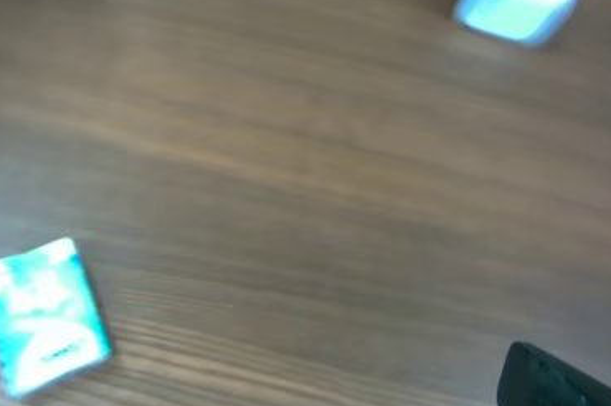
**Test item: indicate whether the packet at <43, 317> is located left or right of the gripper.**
Left, I think.

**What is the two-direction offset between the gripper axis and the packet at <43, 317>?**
It's 0.105 m to the left and 0.125 m down.

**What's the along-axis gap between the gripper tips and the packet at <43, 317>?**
0.162 m or so.

